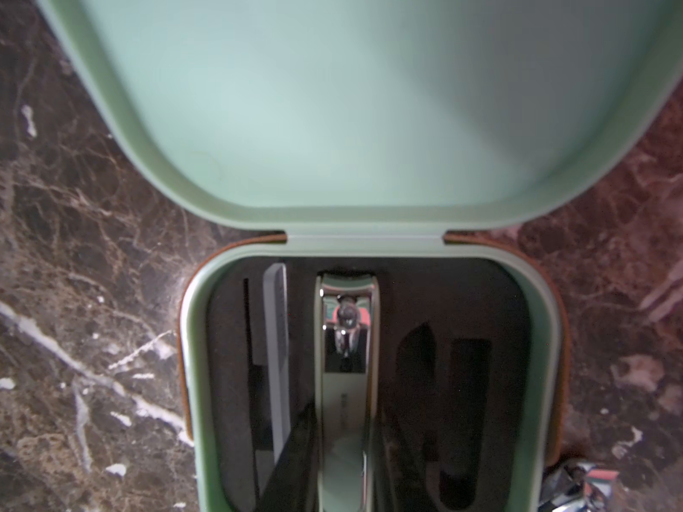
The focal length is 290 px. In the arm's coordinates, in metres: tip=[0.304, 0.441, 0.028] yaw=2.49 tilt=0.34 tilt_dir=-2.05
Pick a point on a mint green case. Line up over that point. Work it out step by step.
Mint green case: at (542, 354)
Going straight down, the gripper lands at: (342, 426)
Error right in the picture ≈ 0.063 m
Error up in the picture ≈ 0.024 m
Picture right, in the arm's axes = (cos(yaw), sin(yaw)) = (cos(2.49), sin(2.49)) = (-0.795, 0.606)
Picture up, in the arm's axes = (-sin(yaw), cos(yaw)) = (-0.606, -0.795)
Move = error right × picture right + error up × picture up = 0.063 × (-0.795, 0.606) + 0.024 × (-0.606, -0.795) = (-0.065, 0.019) m
Goal = tip + move = (0.304, 0.441) + (-0.065, 0.019) = (0.239, 0.460) m
Distance to move = √((-0.065)² + 0.019²) = 0.068 m
Lined up to begin with (within 0.02 m)? 0.068 ≥ 0.02, so no
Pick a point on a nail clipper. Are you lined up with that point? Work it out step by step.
Nail clipper: at (345, 399)
Going straight down, the gripper lands at: (342, 426)
Error right in the picture ≈ 0.002 m
Error up in the picture ≈ 0.014 m
Picture right, in the arm's axes = (cos(yaw), sin(yaw)) = (cos(2.49), sin(2.49)) = (-0.795, 0.606)
Picture up, in the arm's axes = (-sin(yaw), cos(yaw)) = (-0.606, -0.795)
Move = error right × picture right + error up × picture up = 0.002 × (-0.795, 0.606) + 0.014 × (-0.606, -0.795) = (-0.010, -0.010) m
Goal = tip + move = (0.304, 0.441) + (-0.010, -0.010) = (0.294, 0.431) m
Distance to move = √((-0.010)² + (-0.010)²) = 0.014 m
Lined up (within 0.02 m)? 0.014 < 0.02, so yes
